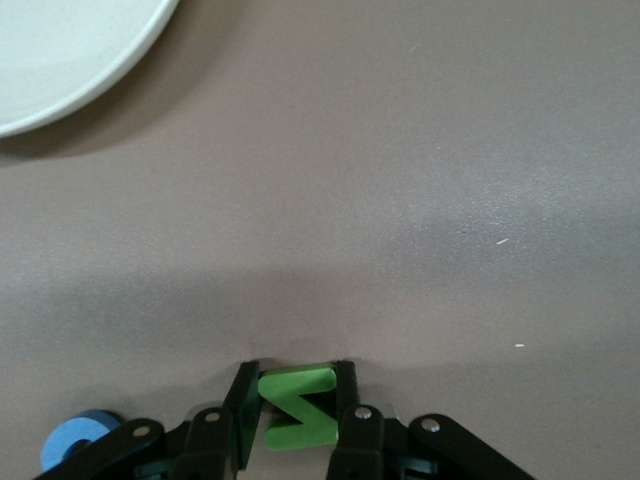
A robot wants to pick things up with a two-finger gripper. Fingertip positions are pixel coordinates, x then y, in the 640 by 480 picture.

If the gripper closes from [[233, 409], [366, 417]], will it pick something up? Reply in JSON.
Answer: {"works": true}

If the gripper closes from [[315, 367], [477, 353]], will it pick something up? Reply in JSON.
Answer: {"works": false, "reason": "finger_hits_object"}

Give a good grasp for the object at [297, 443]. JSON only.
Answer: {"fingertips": [[238, 405], [359, 403]]}

